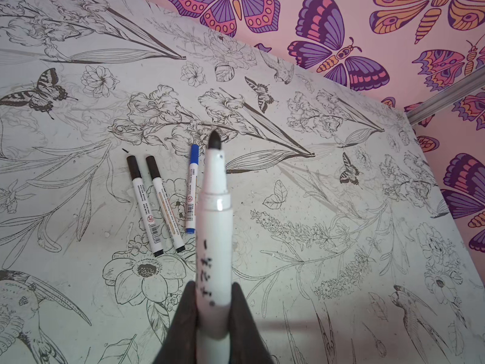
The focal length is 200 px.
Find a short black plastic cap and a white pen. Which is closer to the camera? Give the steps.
Short black plastic cap: pixel (151, 163), depth ≈ 30.5 cm
White pen: pixel (216, 213), depth ≈ 6.6 cm
Depths: 6.6 < 30.5
Answer: white pen
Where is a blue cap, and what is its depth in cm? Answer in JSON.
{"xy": [194, 146], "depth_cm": 34.0}
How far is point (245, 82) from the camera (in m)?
0.469
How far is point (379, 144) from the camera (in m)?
0.568
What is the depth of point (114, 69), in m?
0.358
